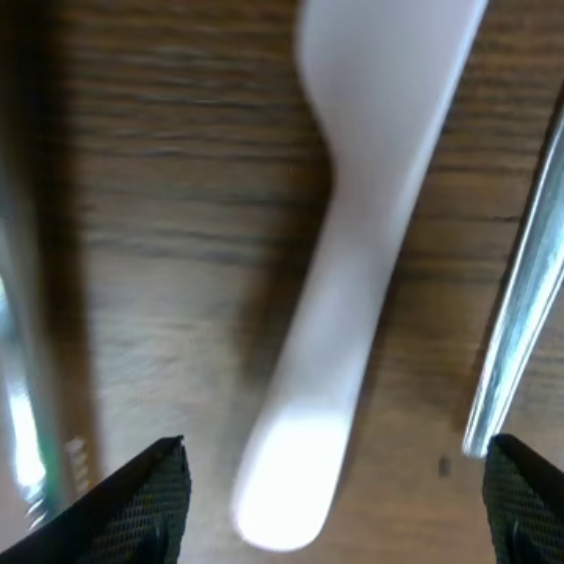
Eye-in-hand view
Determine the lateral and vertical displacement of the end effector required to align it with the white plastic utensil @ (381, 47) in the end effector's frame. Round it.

It's 1 cm right and 7 cm up.

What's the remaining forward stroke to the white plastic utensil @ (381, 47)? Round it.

Still 1 cm.

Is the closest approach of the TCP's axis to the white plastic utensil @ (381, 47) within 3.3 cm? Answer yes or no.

no

